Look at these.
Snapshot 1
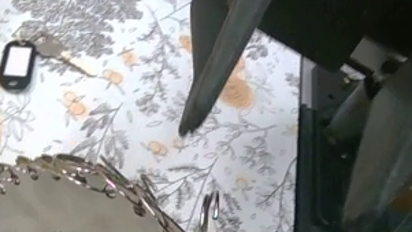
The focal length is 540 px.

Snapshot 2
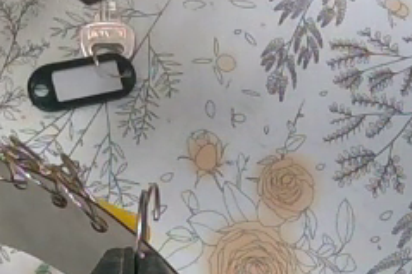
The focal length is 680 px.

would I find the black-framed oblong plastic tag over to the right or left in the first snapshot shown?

Left.

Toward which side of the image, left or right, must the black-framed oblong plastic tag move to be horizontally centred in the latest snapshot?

Right.

